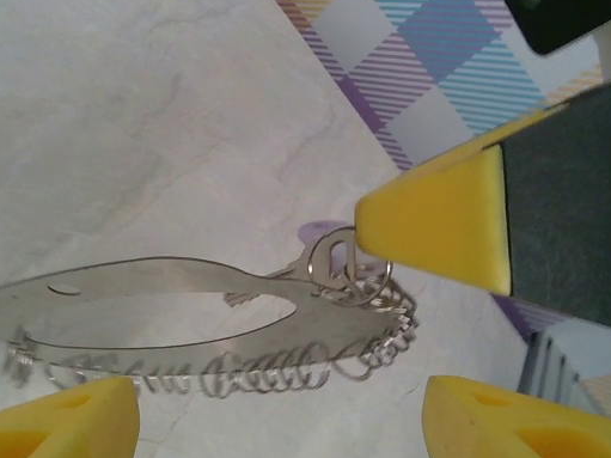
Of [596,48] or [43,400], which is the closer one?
[43,400]

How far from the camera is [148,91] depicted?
369mm

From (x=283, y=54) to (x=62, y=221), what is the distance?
0.351 meters

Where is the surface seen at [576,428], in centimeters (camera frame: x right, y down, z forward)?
(4.1, 3.0, 7.2)

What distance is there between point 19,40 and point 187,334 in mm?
234

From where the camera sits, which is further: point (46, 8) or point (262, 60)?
point (262, 60)

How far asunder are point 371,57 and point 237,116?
281 mm

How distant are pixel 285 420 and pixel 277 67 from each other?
1.203 feet

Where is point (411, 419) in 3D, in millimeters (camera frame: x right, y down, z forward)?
(88, 158, 397)

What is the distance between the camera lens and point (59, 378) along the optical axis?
235mm

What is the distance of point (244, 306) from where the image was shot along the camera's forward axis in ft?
1.104

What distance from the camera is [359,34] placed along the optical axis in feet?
2.055

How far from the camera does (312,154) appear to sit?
0.482 m

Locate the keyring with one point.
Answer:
[140,294]

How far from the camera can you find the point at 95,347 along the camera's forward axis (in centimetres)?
25.3

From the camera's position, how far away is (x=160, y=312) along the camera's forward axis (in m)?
0.290

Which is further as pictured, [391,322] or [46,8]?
[46,8]

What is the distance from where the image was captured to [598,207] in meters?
0.111
